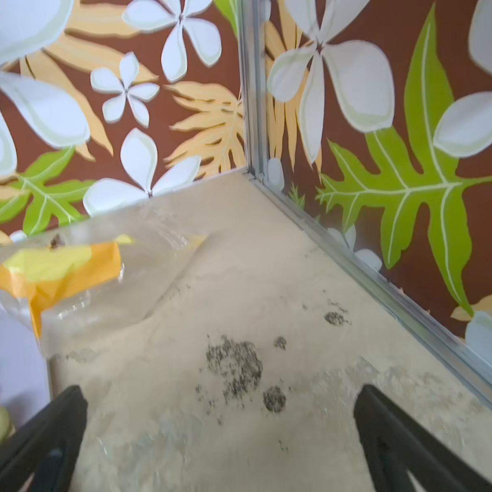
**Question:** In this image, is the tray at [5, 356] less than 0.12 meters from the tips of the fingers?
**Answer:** nope

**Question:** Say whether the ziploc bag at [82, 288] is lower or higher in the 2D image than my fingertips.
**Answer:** The ziploc bag at [82, 288] is higher in the 2D image.

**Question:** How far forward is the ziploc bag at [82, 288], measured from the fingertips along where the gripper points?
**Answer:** That'd be 129 millimeters.

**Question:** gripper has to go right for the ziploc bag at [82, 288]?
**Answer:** nope

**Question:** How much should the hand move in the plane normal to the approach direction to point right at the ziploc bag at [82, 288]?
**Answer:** You'd move 116 millimeters to the left and 46 millimeters down.

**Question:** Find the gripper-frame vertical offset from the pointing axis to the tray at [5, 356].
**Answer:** In gripper coordinates, the vertical correction needed to align with the tray at [5, 356] is 134 millimeters down.

